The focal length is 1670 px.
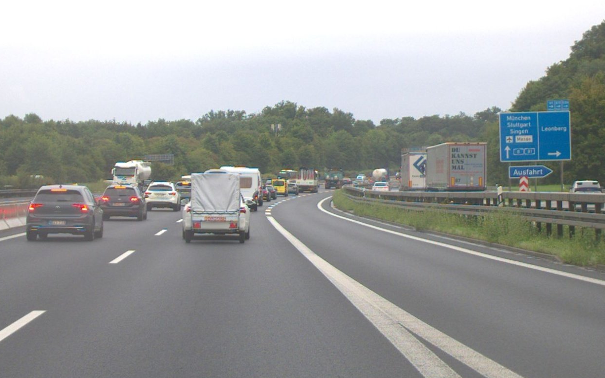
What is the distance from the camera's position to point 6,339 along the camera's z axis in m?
16.0

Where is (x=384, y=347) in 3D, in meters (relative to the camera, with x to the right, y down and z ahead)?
(0.77, 1.49, 15.76)

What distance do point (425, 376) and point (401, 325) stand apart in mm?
4870

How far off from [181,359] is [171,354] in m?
0.49

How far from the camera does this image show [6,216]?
4972 cm

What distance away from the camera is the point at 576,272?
2921cm

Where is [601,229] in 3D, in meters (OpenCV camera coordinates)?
(6.28, 0.85, 35.44)

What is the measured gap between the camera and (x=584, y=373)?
13.9 m

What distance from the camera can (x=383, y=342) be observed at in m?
16.2

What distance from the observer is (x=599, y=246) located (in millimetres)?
35013

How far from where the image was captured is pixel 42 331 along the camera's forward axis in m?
16.8

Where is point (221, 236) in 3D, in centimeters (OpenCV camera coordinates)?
(-203, 118, 4210)

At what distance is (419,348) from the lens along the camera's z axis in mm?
15659

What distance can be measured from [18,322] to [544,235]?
81.5 ft

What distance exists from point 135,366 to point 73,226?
2907 cm

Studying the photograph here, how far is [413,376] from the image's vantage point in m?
13.3
